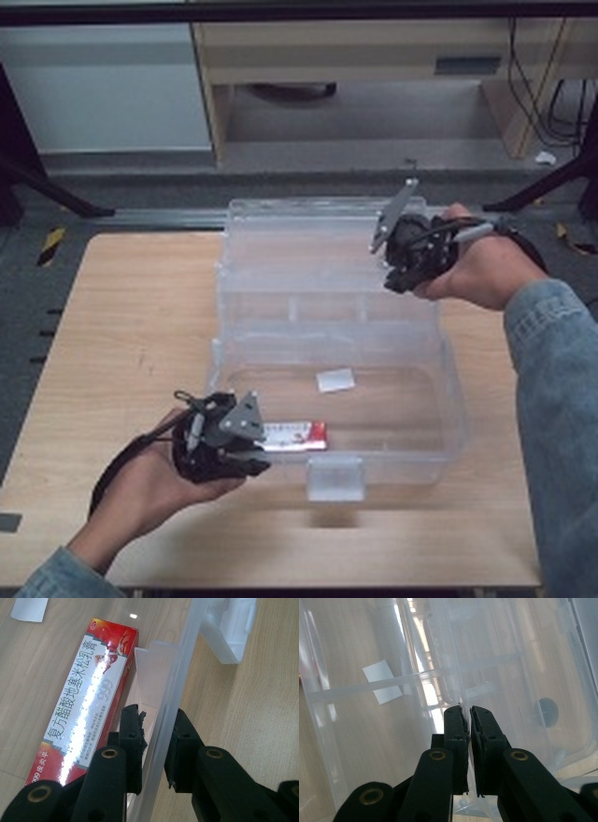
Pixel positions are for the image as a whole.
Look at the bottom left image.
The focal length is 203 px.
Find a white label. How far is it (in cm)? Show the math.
Position in the image: (29, 608)
Edge pixels: (12, 610), (45, 610)
Size in pixels = 45 − 12 = 33 px
Real size ≈ 3.4 cm
Distance = focal length × real size / size in pixels = 203 × 3.4 / 33 = 20.9 cm
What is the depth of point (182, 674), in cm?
8.4
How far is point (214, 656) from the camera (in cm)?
18.1
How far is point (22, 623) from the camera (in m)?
0.199
